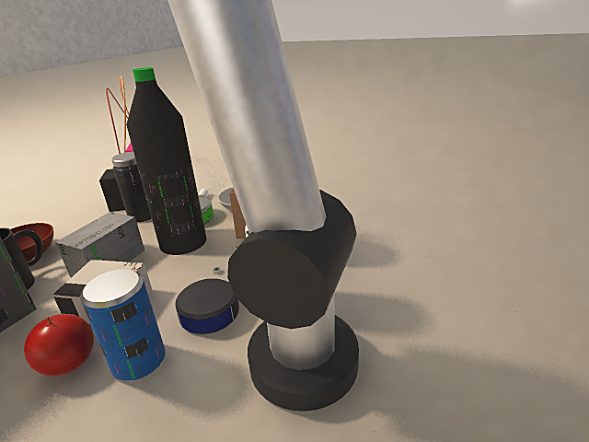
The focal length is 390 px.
I'd like the distance from the camera to the jar @ (x=131, y=186).
77.4 cm

Has the can @ (x=207, y=306) got more than 70 cm of space between it and the camera? True or false?
False

What's the depth to the box @ (x=101, y=242)?
62.8 cm

How far away does the point at (x=199, y=179) sit from the point where this was shot?
101.2 cm

Distance from camera: which is greater, the point at (x=110, y=285) or the point at (x=159, y=133)?
The point at (x=159, y=133)

Compute the depth of the point at (x=345, y=182) in camera coordinates.
93.6 cm

How far away does the point at (x=243, y=354) sit from the point where this was shot?
48.7 cm

